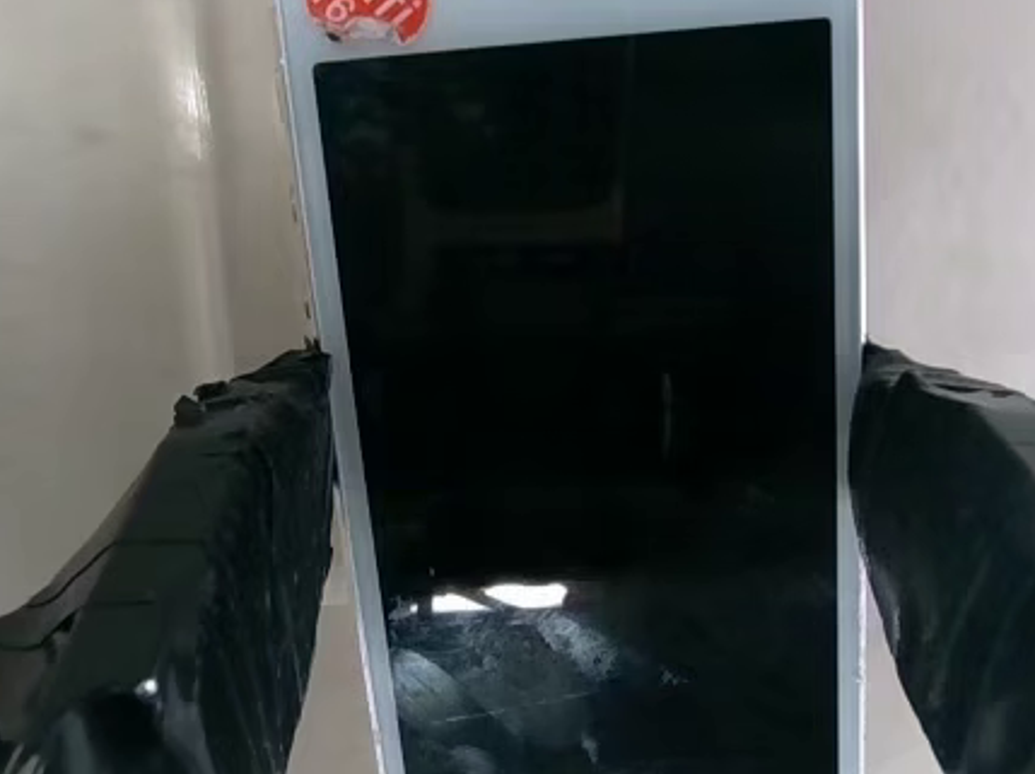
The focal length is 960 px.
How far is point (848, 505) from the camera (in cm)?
9.3
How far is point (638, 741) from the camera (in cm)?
9.7
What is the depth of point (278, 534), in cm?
7.5
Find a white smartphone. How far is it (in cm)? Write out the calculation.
Location: (570, 73)
Endpoints: (334, 377), (857, 367)
Size in pixels = √((857 - 334)² + (377 - 367)²) = 523 px
Actual size ≈ 5.0 cm
Depth = focal length × actual size / size in pixels = 960 × 5.0 / 523 = 9.2 cm
